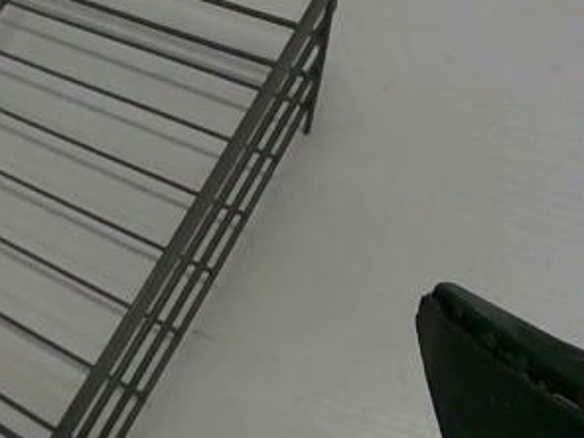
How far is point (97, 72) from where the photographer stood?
40.7 cm

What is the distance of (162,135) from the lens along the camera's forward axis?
38.5 centimetres

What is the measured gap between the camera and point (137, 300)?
0.809 feet

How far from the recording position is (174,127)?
387mm

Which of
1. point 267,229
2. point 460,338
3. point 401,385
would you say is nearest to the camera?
point 460,338

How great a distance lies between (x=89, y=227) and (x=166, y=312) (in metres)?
0.062

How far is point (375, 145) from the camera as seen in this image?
36.7cm

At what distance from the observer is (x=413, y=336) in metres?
0.329

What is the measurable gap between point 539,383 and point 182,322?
25.2 cm

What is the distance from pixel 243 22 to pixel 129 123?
0.081 metres

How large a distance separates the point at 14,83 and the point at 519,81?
261 millimetres

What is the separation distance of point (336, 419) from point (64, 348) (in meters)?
0.122

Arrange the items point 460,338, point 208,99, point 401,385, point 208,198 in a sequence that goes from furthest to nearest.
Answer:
point 208,99 > point 401,385 > point 208,198 > point 460,338

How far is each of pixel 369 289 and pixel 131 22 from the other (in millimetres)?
200

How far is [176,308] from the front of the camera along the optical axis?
31.4 centimetres

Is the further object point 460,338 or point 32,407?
point 32,407

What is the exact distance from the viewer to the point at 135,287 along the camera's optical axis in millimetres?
353

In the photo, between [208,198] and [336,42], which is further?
[336,42]

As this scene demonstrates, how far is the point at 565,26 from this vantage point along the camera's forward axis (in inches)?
14.88

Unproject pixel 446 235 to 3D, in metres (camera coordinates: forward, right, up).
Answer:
(0.345, 0.065, -0.007)

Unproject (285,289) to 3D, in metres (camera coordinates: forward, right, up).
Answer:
(0.344, -0.004, -0.030)

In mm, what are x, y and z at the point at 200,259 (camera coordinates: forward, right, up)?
(324, -39, -17)

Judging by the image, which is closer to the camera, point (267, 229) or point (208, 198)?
point (208, 198)
